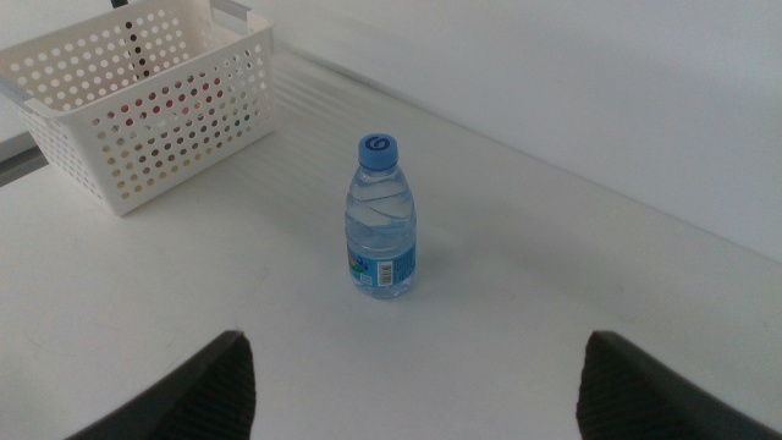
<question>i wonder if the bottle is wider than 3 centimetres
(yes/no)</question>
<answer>Yes.</answer>
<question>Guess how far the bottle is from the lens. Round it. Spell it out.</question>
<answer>Forty-four centimetres.</answer>
